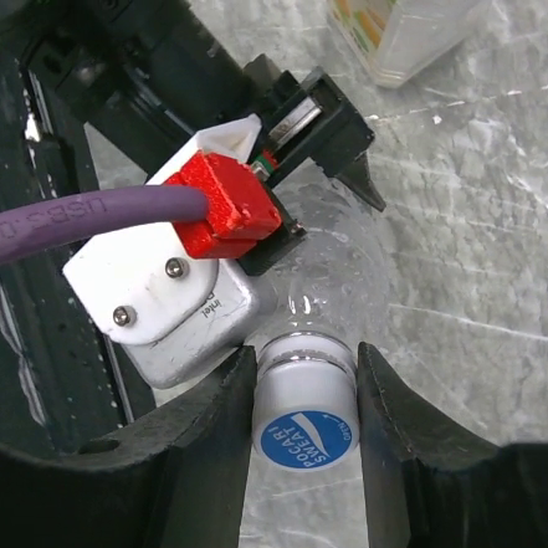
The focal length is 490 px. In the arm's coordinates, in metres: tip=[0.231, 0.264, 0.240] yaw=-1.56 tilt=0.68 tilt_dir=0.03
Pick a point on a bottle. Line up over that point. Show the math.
Bottle: pixel (306, 344)
Going straight down, the gripper lands at: (305, 355)
Error right in the picture ~ 0.001 m
Error up in the picture ~ 0.007 m
Picture right, in the arm's axes = (cos(yaw), sin(yaw)) = (cos(-1.56), sin(-1.56)) = (0.011, -1.000)
Picture up, in the arm's axes = (-sin(yaw), cos(yaw)) = (1.000, 0.011)
Move = error right * picture right + error up * picture up = 0.001 * (0.011, -1.000) + 0.007 * (1.000, 0.011) = (0.007, -0.001) m
Target = tip + move = (0.231, 0.264) + (0.007, -0.001) = (0.238, 0.263) m
Distance to move = sqrt(0.007**2 + (-0.001)**2) = 0.007 m
Already lined up (within 0.02 m)? 0.007 < 0.02, so yes
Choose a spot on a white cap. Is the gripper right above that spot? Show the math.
White cap: pixel (306, 428)
Going straight down, the gripper lands at: (305, 355)
Error right in the picture ~ 0.002 m
Error up in the picture ~ -0.010 m
Picture right, in the arm's axes = (cos(yaw), sin(yaw)) = (cos(-1.56), sin(-1.56)) = (0.011, -1.000)
Picture up, in the arm's axes = (-sin(yaw), cos(yaw)) = (1.000, 0.011)
Move = error right * picture right + error up * picture up = 0.002 * (0.011, -1.000) + (-0.010) * (1.000, 0.011) = (-0.010, -0.002) m
Target = tip + move = (0.231, 0.264) + (-0.010, -0.002) = (0.221, 0.262) m
Distance to move = sqrt((-0.010)**2 + (-0.002)**2) = 0.010 m
Lined up (within 0.02 m)? 0.010 < 0.02, so yes
